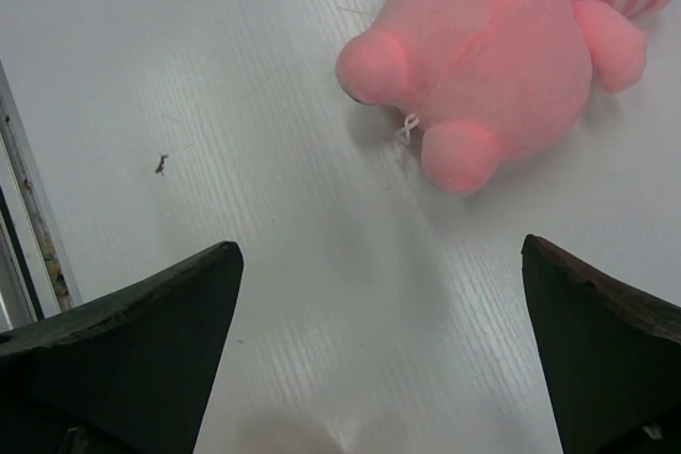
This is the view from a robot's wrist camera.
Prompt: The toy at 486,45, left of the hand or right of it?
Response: right

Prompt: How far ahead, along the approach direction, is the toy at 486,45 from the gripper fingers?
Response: 110 millimeters

